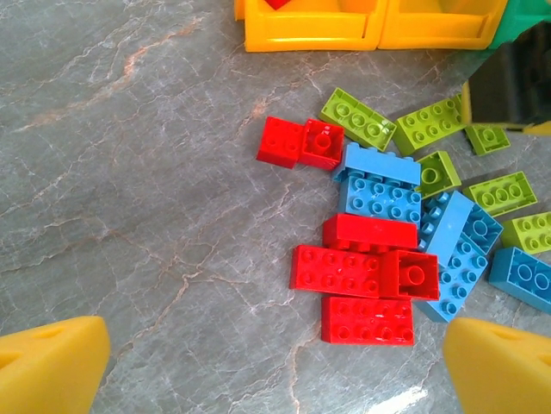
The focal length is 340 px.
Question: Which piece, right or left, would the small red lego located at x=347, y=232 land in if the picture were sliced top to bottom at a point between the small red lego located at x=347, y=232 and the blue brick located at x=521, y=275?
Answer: left

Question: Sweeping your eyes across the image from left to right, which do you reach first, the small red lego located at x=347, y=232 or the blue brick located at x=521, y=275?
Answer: the small red lego

